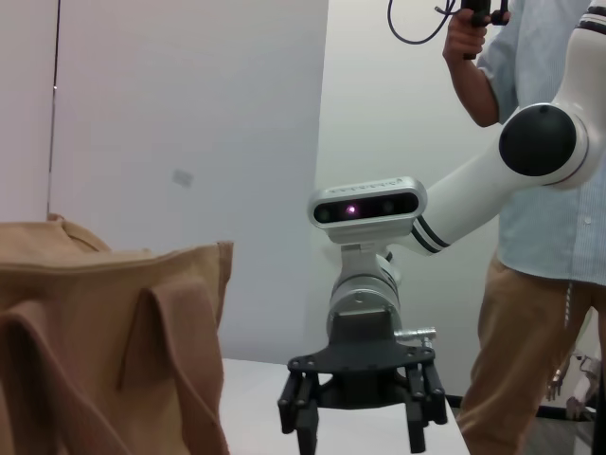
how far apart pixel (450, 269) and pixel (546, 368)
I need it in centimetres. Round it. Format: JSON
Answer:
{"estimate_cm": 135}
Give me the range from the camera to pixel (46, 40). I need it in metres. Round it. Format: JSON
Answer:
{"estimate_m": 0.86}
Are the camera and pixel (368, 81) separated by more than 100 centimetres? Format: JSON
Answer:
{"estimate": true}
